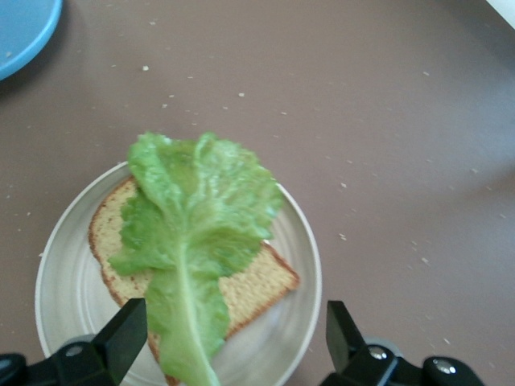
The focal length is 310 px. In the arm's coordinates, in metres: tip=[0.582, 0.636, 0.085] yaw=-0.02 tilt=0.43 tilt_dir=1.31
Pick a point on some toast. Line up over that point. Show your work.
Toast: at (251, 291)
Where the gripper would land: (234, 302)
Gap right in the image ~ 0.012 m
Gap up in the image ~ 0.008 m
Image right, in the arm's axes = (cos(yaw), sin(yaw)) = (cos(-0.02), sin(-0.02)) = (1.000, -0.020)
Image up, in the arm's axes = (-sin(yaw), cos(yaw)) = (0.020, 1.000)
Move = gap right * image right + gap up * image up = 0.012 * (1.000, -0.020) + 0.008 * (0.020, 1.000) = (0.012, 0.008) m
Target = tip + move = (0.582, 0.636) + (0.012, 0.008) = (0.594, 0.644) m
Distance to move = sqrt(0.012**2 + 0.008**2) = 0.014 m
Lined up to begin with (within 0.02 m)? 0.014 < 0.02, so yes
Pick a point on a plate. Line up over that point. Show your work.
Plate: at (76, 305)
Where the gripper would land: (234, 302)
Gap right in the image ~ -0.111 m
Gap up in the image ~ 0.000 m
Image right, in the arm's axes = (cos(yaw), sin(yaw)) = (cos(-0.02), sin(-0.02)) = (1.000, -0.020)
Image up, in the arm's axes = (-sin(yaw), cos(yaw)) = (0.020, 1.000)
Move = gap right * image right + gap up * image up = -0.111 * (1.000, -0.020) + 0.000 * (0.020, 1.000) = (-0.111, 0.002) m
Target = tip + move = (0.582, 0.636) + (-0.111, 0.002) = (0.471, 0.638) m
Distance to move = sqrt((-0.111)**2 + 0.002**2) = 0.111 m
Lined up to begin with (within 0.02 m)? 0.111 >= 0.02, so no
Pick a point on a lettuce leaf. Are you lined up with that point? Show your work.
Lettuce leaf: at (201, 212)
Where the gripper would land: (234, 302)
Gap right in the image ~ -0.024 m
Gap up in the image ~ 0.060 m
Image right, in the arm's axes = (cos(yaw), sin(yaw)) = (cos(-0.02), sin(-0.02)) = (1.000, -0.020)
Image up, in the arm's axes = (-sin(yaw), cos(yaw)) = (0.020, 1.000)
Move = gap right * image right + gap up * image up = -0.024 * (1.000, -0.020) + 0.060 * (0.020, 1.000) = (-0.023, 0.060) m
Target = tip + move = (0.582, 0.636) + (-0.023, 0.060) = (0.559, 0.696) m
Distance to move = sqrt((-0.023)**2 + 0.060**2) = 0.064 m
Lined up (within 0.02 m)? 0.064 >= 0.02, so no
